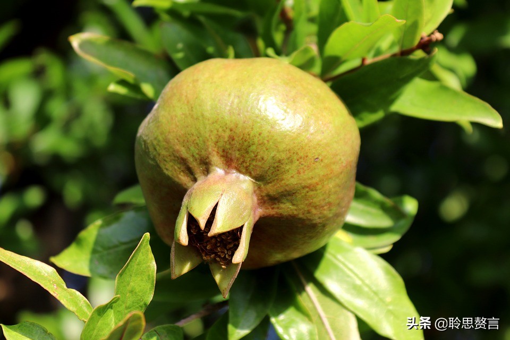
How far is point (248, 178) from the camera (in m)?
0.370
